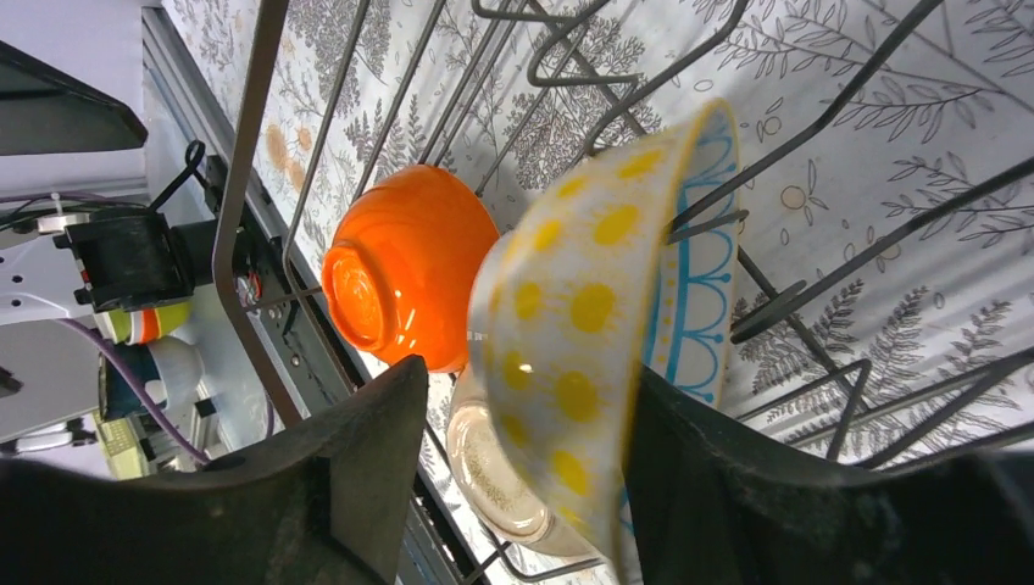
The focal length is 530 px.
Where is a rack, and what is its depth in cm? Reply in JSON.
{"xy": [618, 88], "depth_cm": 22.2}
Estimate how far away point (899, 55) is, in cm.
15.7
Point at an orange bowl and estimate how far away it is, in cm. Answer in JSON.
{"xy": [418, 234], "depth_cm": 24.4}
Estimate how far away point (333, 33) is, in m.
0.35
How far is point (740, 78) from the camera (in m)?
0.19
